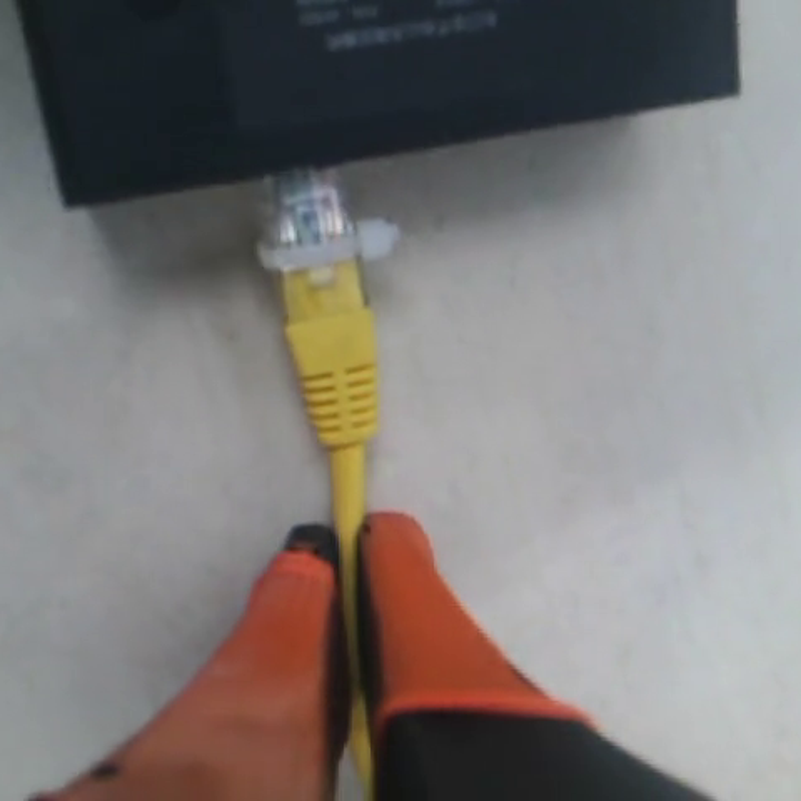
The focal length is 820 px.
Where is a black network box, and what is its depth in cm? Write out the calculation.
Pixel: (167, 95)
Endpoints: (42, 101), (696, 101)
Apparent span = 696 - 42 = 654 px
True span ≈ 7.5 cm
Depth = focal length × true span / apparent span = 820 × 7.5 / 654 = 9.4 cm
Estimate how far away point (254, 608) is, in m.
0.093
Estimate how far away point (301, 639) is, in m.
0.085
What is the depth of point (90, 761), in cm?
12.6
